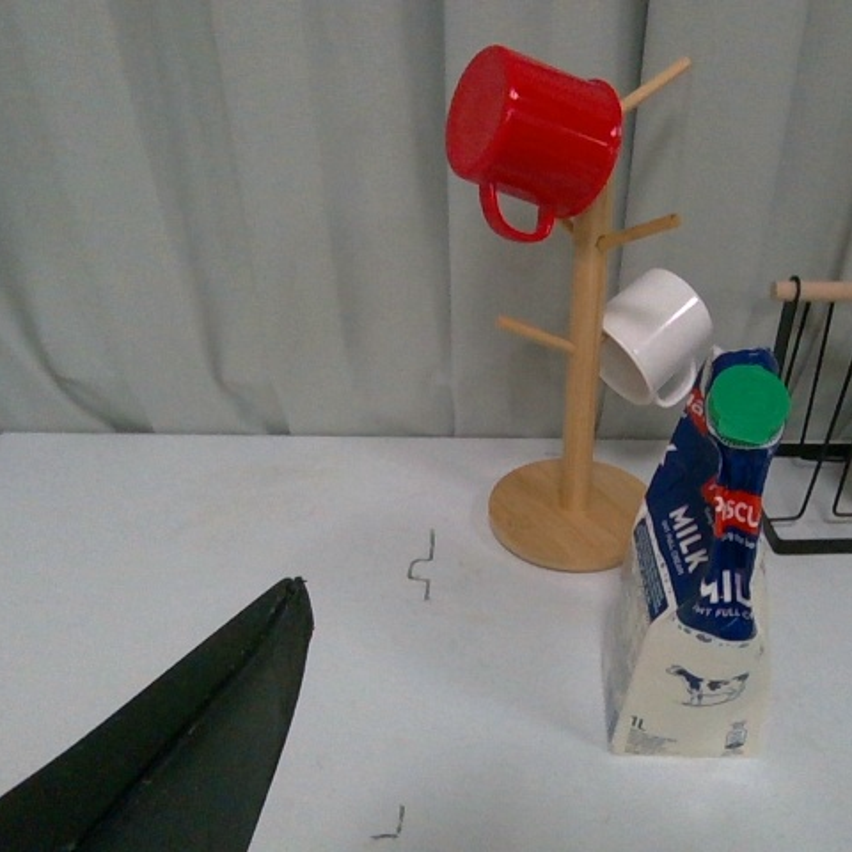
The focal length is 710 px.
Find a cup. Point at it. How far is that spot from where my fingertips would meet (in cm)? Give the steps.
Where the fingertips would meet: pixel (584, 586), depth: about 10.2 cm
Cup: pixel (657, 323), depth: about 45.8 cm
Ahead = object depth - fingertip depth = 45.8 - 10.2 = 35.6 cm
Right of the fingertips: about 7.9 cm
Down from the fingertips: about -9.4 cm
Straight-line distance = sqrt(ahead^2 + right^2 + down^2) = sqrt(35.6^2 + 7.9^2 + (-9.4)^2) = 37.7 cm
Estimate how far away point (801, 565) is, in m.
0.492
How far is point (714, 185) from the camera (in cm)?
48.1
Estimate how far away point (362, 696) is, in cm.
39.2
